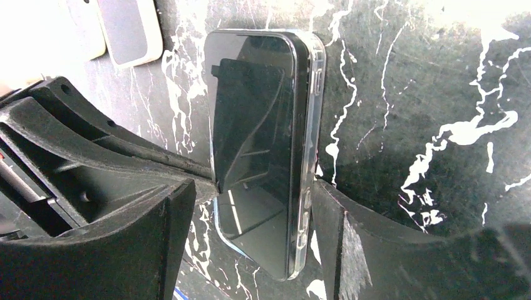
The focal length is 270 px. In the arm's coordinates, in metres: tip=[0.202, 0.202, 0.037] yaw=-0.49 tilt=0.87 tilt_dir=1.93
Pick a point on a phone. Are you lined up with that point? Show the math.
Phone: at (264, 64)
Going straight down, the gripper lands at: (261, 179)
Error right in the image: about 0.005 m
Error up in the image: about 0.063 m
Image right, in the arm's axes = (cos(yaw), sin(yaw)) = (cos(-0.49), sin(-0.49)) = (0.882, -0.471)
Image up, in the arm's axes = (-sin(yaw), cos(yaw)) = (0.471, 0.882)
Move = error right * image right + error up * image up = 0.005 * (0.882, -0.471) + 0.063 * (0.471, 0.882) = (0.034, 0.053) m
Goal = tip + move = (0.202, 0.202) + (0.034, 0.053) = (0.236, 0.255) m
Length of the move = sqrt(0.034^2 + 0.053^2) = 0.063 m
Lined up (within 0.02 m)? 0.063 >= 0.02, so no
